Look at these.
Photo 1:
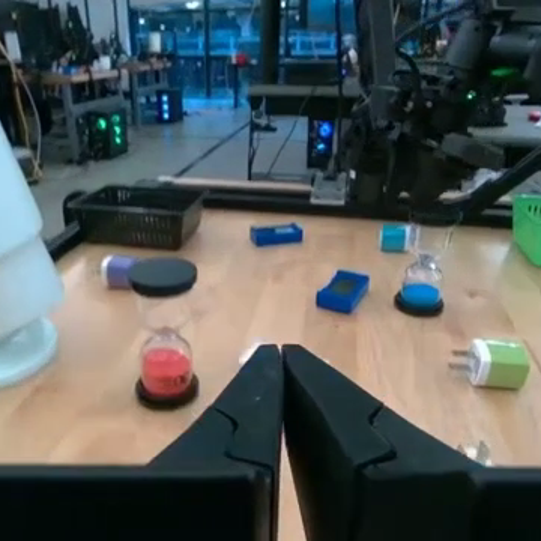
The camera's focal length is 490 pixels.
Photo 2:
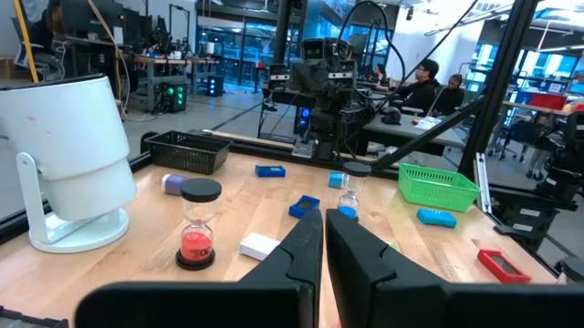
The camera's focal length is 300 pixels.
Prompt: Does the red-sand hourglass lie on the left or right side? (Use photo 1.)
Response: Left

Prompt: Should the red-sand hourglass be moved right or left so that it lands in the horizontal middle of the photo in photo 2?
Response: Right

